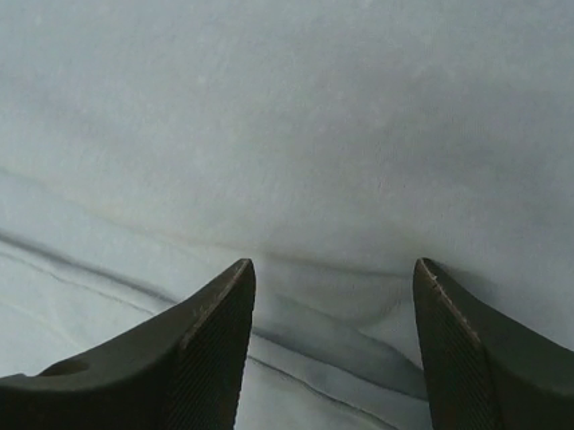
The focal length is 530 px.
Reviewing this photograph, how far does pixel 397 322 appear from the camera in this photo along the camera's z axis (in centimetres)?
15.5

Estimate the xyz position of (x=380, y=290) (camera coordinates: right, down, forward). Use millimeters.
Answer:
(28, 22, 156)

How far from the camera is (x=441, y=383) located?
11.0 centimetres

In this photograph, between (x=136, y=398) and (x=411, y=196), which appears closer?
(x=136, y=398)

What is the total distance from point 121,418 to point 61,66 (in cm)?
16.6

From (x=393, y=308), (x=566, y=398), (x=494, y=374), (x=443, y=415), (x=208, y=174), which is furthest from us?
(x=208, y=174)

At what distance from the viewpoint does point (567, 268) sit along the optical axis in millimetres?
133

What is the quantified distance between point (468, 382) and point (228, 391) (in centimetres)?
5.4

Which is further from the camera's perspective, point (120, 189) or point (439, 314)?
point (120, 189)

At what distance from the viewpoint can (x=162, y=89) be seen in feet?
0.59

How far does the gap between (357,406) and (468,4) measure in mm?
123

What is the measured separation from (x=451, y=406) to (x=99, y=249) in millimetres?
142

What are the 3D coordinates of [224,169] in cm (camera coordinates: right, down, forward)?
(-2.0, -1.5, 17.3)

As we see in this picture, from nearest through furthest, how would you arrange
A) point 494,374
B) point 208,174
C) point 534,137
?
point 494,374 < point 534,137 < point 208,174

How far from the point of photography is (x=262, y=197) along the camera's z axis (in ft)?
0.55

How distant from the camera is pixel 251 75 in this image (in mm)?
165

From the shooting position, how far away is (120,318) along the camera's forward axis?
0.20 metres

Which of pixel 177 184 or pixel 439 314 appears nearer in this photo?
pixel 439 314

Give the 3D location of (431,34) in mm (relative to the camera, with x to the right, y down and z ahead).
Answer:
(39, -50, 140)

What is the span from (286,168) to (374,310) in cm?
5.1

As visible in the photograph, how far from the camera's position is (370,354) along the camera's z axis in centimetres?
16.0

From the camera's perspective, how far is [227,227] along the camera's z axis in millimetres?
175

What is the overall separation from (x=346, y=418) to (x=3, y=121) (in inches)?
6.60
